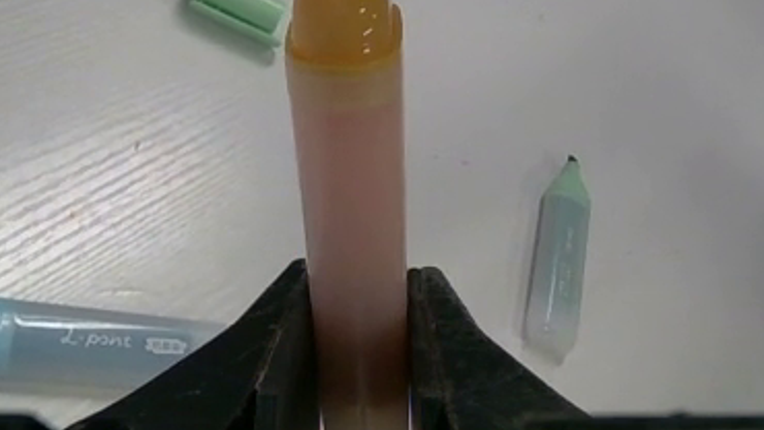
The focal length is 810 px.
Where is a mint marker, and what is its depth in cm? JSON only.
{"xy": [558, 265], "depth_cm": 35.9}
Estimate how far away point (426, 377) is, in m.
0.093
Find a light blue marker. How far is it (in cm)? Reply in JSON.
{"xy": [65, 342], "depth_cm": 24.4}
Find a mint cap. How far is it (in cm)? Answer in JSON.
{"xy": [238, 3], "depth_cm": 33.1}
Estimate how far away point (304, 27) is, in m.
0.093
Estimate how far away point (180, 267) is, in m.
0.286
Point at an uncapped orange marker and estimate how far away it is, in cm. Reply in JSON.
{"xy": [345, 160], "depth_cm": 10.0}
